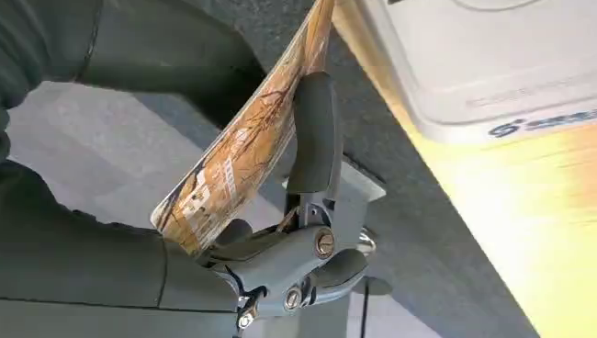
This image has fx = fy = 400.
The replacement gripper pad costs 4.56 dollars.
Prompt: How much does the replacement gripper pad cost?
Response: The replacement gripper pad costs 4.56 dollars.

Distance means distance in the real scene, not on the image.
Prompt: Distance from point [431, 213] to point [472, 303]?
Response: about 41.4 in

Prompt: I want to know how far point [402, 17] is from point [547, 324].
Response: about 14.1 in

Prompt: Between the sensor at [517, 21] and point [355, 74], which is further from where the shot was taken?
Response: point [355, 74]

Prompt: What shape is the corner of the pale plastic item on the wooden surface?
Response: Rounded

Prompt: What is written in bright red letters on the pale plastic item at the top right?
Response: The lettering is blue, not red.

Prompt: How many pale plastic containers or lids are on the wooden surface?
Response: There is one on the wooden surface.

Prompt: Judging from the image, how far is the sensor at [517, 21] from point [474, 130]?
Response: about 1.9 in

